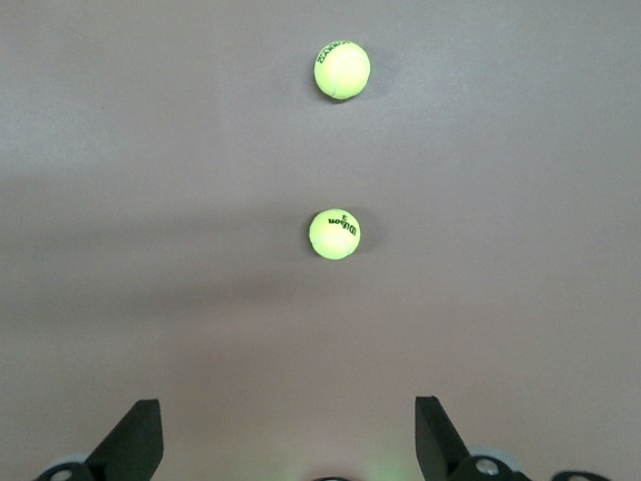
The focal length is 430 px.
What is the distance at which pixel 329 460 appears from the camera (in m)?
0.705

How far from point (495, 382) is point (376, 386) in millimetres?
187

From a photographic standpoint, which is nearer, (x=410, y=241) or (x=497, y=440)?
(x=410, y=241)

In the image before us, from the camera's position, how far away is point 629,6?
0.551 m

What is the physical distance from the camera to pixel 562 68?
0.568m

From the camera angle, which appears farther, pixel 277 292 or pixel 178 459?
pixel 178 459

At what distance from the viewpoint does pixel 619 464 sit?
0.703 m

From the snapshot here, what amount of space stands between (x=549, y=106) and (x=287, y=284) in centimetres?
43.5

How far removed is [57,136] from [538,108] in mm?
656

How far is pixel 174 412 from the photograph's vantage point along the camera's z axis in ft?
2.246

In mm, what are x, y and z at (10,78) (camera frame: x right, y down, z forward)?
(-414, -217, 571)

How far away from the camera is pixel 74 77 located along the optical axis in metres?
0.571

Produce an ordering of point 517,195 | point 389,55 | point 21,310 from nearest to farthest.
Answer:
point 389,55, point 517,195, point 21,310

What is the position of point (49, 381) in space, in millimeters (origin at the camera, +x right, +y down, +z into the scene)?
(-432, 225, 673)

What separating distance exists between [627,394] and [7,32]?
1037mm

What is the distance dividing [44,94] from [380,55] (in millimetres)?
453

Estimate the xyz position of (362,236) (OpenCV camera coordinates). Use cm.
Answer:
(6.0, -0.5, 61.9)

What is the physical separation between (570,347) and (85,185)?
757mm

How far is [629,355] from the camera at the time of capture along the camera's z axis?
65.9 cm

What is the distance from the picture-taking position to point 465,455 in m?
0.114

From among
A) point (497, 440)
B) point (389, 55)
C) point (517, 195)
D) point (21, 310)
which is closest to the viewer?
point (389, 55)

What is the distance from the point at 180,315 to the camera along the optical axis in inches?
25.46

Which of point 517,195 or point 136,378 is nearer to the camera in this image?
point 517,195
